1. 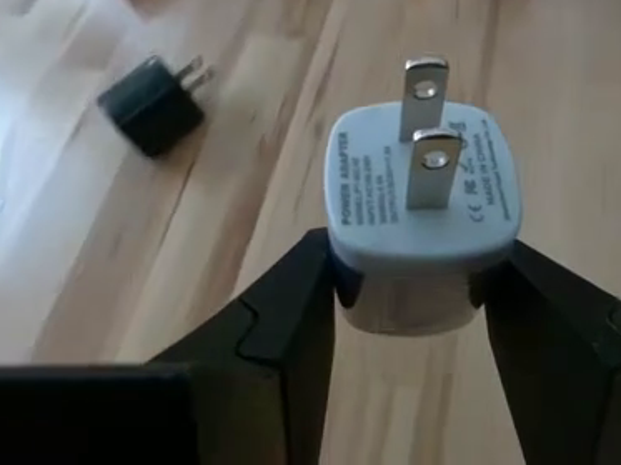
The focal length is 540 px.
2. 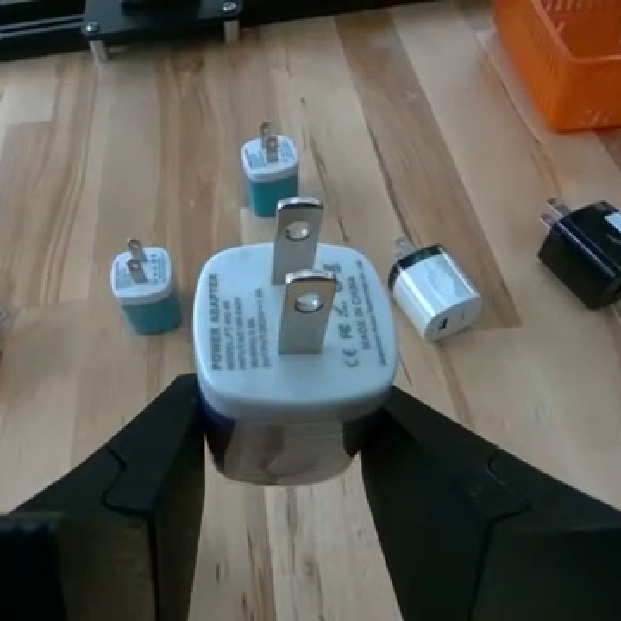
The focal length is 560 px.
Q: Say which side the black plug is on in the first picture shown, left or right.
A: left
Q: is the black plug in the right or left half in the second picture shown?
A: right
